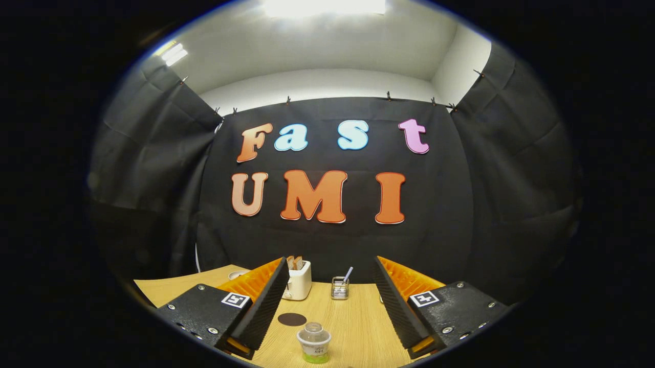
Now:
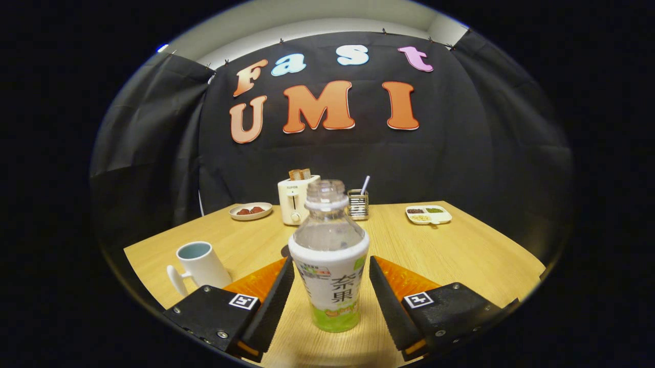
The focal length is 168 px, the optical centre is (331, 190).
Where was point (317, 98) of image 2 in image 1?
[314, 189]
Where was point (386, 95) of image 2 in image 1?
[378, 189]
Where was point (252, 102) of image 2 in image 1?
[253, 176]
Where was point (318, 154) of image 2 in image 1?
[310, 241]
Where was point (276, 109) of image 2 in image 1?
[276, 191]
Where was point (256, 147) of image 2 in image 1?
[255, 223]
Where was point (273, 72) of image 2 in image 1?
[276, 145]
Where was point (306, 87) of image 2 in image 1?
[305, 173]
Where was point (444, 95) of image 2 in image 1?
[434, 183]
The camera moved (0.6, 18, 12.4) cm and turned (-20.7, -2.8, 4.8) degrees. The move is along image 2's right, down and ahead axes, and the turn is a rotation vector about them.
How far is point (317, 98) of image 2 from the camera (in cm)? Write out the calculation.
Match in image 1: (314, 189)
Lens distortion: too large to triangulate
Depth: about 67.3 cm
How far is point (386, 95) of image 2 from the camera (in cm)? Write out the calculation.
Match in image 1: (378, 189)
Lens distortion: too large to triangulate
Depth: about 61.3 cm
